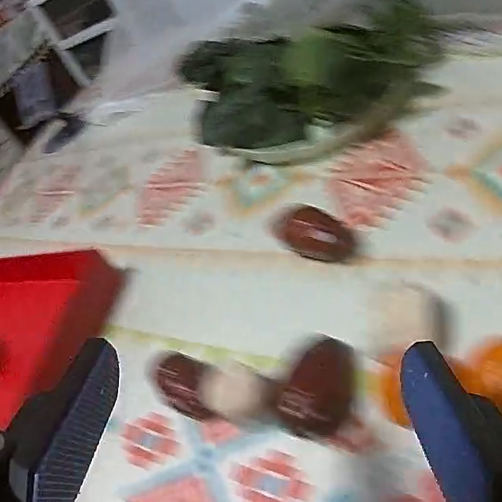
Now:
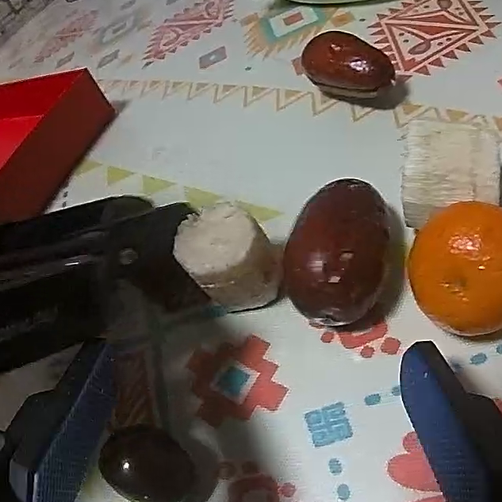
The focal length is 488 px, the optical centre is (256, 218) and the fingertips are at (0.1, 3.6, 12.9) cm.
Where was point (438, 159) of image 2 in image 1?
[391, 318]
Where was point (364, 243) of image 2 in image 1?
[344, 392]
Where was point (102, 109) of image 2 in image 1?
[112, 278]
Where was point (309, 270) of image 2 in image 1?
[307, 413]
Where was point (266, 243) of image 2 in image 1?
[271, 387]
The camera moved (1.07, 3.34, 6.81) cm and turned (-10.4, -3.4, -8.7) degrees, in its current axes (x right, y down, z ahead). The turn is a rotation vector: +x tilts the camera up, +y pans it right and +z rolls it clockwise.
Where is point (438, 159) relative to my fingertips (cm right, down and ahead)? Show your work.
Same point in image 1: (391, 318)
Lens distortion: too large to triangulate
Depth by eye: about 13.8 cm
Right of the camera: about 5.4 cm
Down from the camera: about -1.7 cm
Offset = (right, down, depth) - fingertips = (5.4, -1.7, 13.8) - (0.1, 3.6, 12.9) = (5.3, -5.3, 0.9) cm
Would the fingertips close on that exact spot? no
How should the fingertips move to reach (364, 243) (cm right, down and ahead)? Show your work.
Same point in image 1: (344, 392)
Lens distortion: too large to triangulate
Depth by eye: about 13.7 cm
Right of the camera = (x - centre x) * depth / focal length = (364 - 256) * 13.7 / 488 = 3.0 cm
Down from the camera = (y - centre y) * depth / focal length = (243 - 218) * 13.7 / 488 = 0.7 cm
Offset = (right, down, depth) - fingertips = (3.0, 0.7, 13.7) - (0.1, 3.6, 12.9) = (2.9, -2.9, 0.8) cm
Would the fingertips close on that exact spot? no
